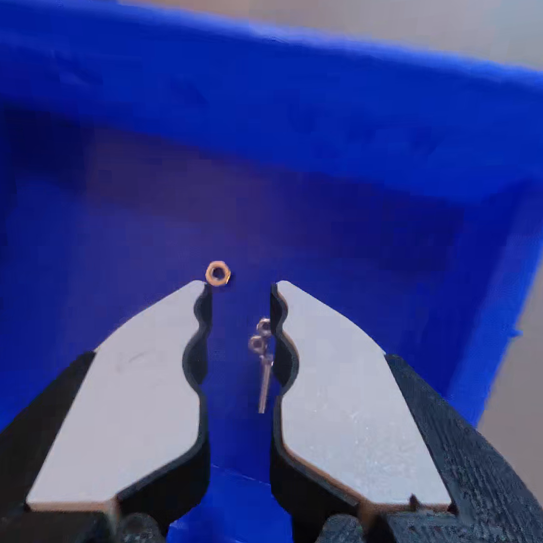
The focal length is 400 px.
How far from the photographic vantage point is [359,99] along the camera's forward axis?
0.139m

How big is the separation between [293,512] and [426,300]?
166mm

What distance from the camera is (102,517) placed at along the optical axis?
0.184 feet

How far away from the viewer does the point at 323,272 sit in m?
0.221

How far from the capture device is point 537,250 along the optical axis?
164 millimetres

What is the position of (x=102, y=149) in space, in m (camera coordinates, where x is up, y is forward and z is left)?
(0.069, 0.233, 0.099)

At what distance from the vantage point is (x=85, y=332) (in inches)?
9.31

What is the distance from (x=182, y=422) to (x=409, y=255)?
17.2 cm

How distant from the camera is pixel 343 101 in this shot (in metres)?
0.144

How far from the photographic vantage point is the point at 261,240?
22.4 cm

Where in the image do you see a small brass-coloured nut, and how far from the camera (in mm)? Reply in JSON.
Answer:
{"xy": [218, 273], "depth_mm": 228}

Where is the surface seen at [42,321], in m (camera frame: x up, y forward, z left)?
(-0.033, 0.239, 0.147)

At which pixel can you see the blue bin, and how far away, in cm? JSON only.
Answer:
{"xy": [127, 86], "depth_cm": 17.2}

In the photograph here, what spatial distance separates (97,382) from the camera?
81mm
